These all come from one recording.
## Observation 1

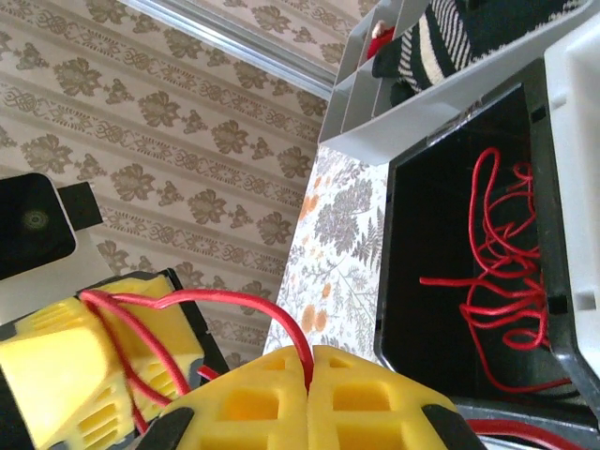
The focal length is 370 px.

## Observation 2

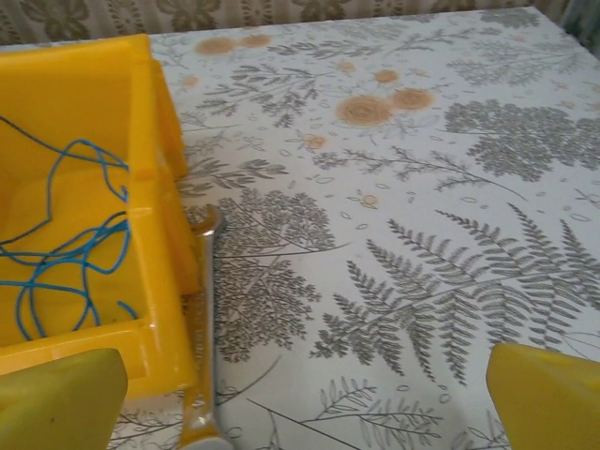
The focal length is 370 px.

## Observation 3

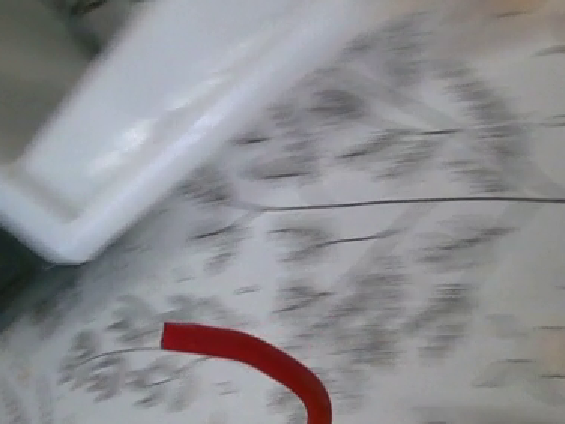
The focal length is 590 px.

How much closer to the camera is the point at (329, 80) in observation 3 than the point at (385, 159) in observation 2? 105 mm
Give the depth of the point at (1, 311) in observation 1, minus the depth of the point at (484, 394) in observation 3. 44 mm
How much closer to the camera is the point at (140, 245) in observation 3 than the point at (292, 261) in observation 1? 441 mm
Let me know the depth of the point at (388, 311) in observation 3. 121 mm
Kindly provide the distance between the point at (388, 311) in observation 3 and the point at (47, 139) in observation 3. 85 mm
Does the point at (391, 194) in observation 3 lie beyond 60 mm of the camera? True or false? true
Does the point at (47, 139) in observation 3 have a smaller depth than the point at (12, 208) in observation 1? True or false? true
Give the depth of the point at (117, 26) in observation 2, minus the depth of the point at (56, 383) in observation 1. 296 mm
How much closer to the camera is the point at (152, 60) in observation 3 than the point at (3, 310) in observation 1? 36 mm
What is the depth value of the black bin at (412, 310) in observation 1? 237 mm
